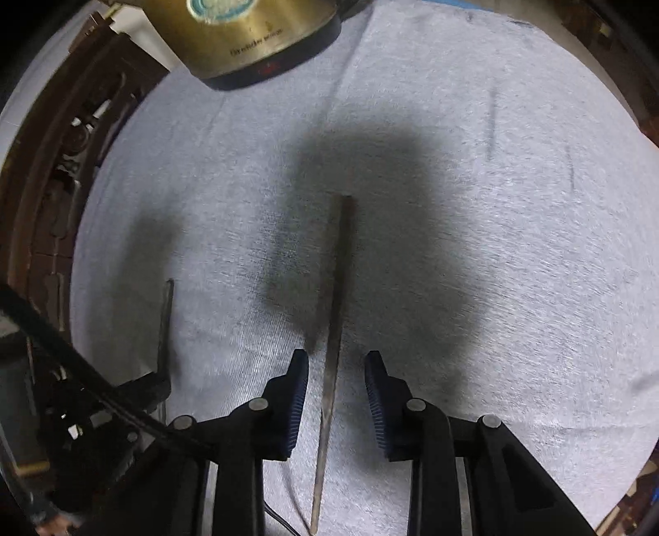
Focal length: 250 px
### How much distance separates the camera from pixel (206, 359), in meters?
0.15 m

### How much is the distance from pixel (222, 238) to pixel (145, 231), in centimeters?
10 cm

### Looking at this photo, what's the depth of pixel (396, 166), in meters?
0.13 m

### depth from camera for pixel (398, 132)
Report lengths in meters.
0.13 m

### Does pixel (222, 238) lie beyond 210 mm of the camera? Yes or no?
no

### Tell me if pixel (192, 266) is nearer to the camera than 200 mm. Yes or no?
yes

